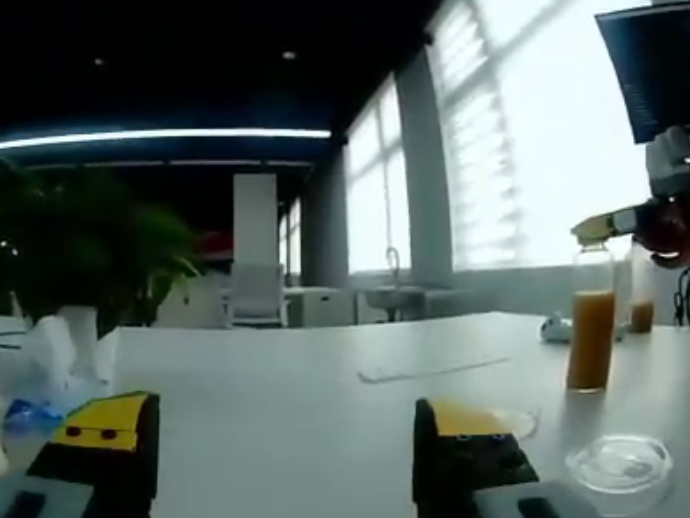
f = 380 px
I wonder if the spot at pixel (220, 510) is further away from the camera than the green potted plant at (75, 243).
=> No.
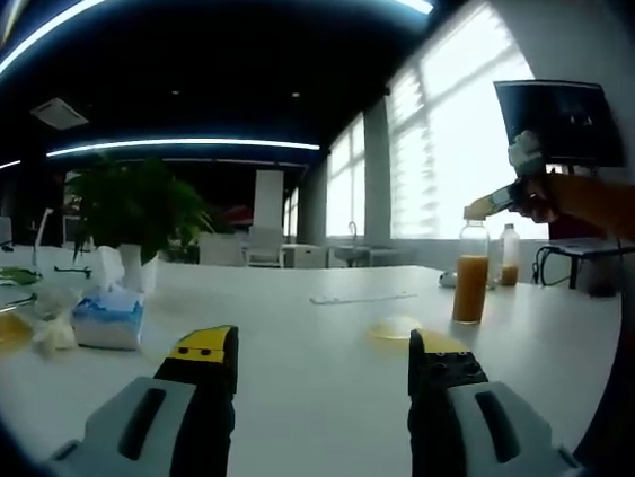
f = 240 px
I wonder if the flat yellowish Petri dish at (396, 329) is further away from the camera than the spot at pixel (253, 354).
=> Yes.
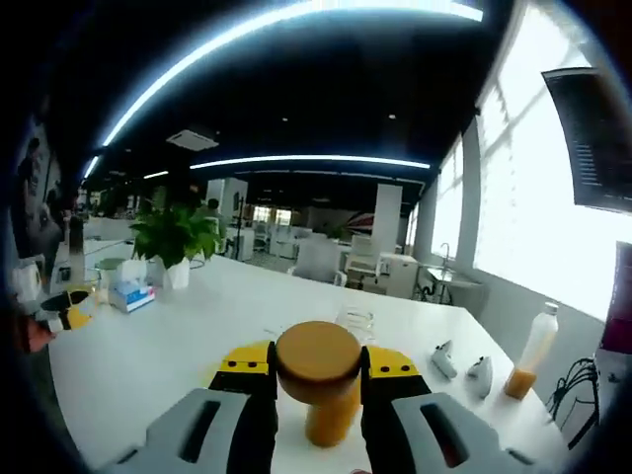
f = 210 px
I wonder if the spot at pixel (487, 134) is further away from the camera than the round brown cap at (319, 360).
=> Yes.
